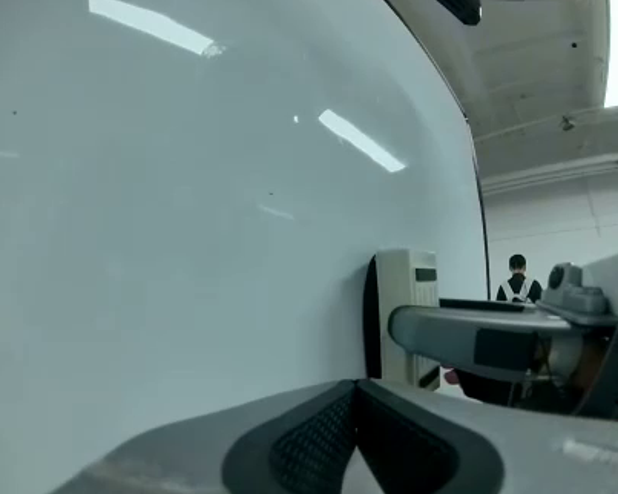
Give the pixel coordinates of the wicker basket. This image doesn't seem to have a wicker basket in it.
camera to the board at [158, 247] distance pls
(Unit: cm) A rough figure will do. 10 centimeters
